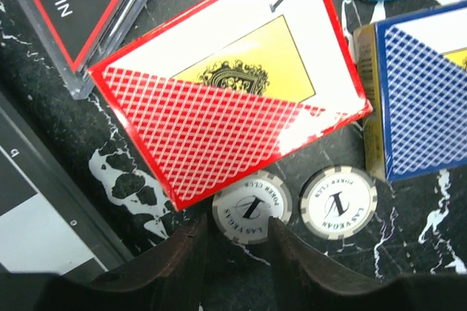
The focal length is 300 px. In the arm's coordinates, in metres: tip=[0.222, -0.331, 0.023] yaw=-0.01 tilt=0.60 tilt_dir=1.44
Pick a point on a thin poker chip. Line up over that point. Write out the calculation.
Thin poker chip: at (243, 207)
Spot straight below the gripper: (236, 221)
Error right in the image ≈ 0.004 m
Error up in the image ≈ 0.007 m
Image right, in the arm's axes = (cos(yaw), sin(yaw)) = (cos(-0.01), sin(-0.01)) = (1.000, -0.010)
Image up, in the arm's axes = (-sin(yaw), cos(yaw)) = (0.010, 1.000)
Move = error right · image right + error up · image up = 0.004 · (1.000, -0.010) + 0.007 · (0.010, 1.000) = (0.004, 0.007) m
Goal = tip + move = (0.222, -0.331) + (0.004, 0.007) = (0.226, -0.324) m
Distance to move = √(0.004² + 0.007²) = 0.008 m
Already lined up (within 0.02 m)? 0.008 < 0.02, so yes
